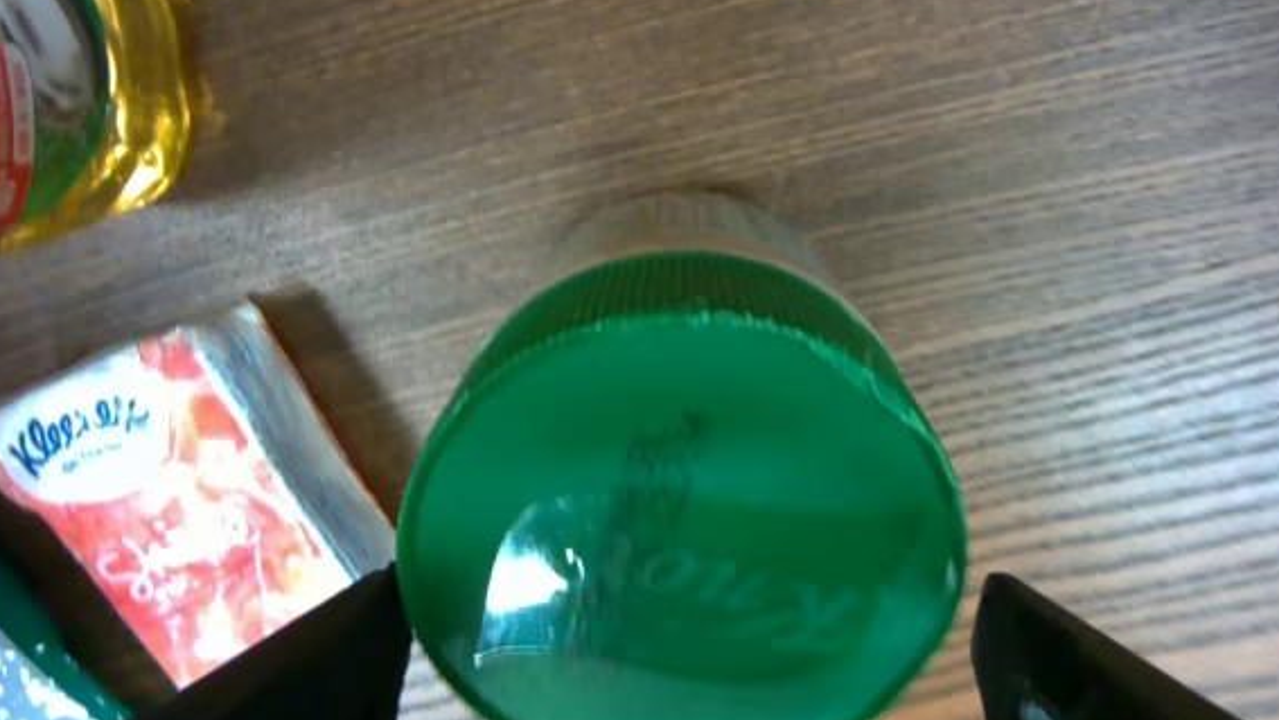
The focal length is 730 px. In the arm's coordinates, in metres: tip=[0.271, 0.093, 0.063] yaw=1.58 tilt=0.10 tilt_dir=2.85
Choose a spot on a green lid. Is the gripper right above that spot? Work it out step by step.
Green lid: at (682, 522)
Going straight down, the gripper lands at: (690, 608)
Offset right in the picture ≈ -0.002 m
Offset up in the picture ≈ 0.016 m
Picture right, in the arm's axes = (cos(yaw), sin(yaw)) = (cos(1.58), sin(1.58)) = (-0.009, 1.000)
Picture up, in the arm's axes = (-sin(yaw), cos(yaw)) = (-1.000, -0.009)
Move = offset right × picture right + offset up × picture up = -0.002 × (-0.009, 1.000) + 0.016 × (-1.000, -0.009) = (-0.016, -0.002) m
Goal = tip + move = (0.271, 0.093) + (-0.016, -0.002) = (0.255, 0.091) m
Length of the move = √((-0.016)² + (-0.002)²) = 0.016 m
Lined up (within 0.02 m)? 0.016 < 0.02, so yes
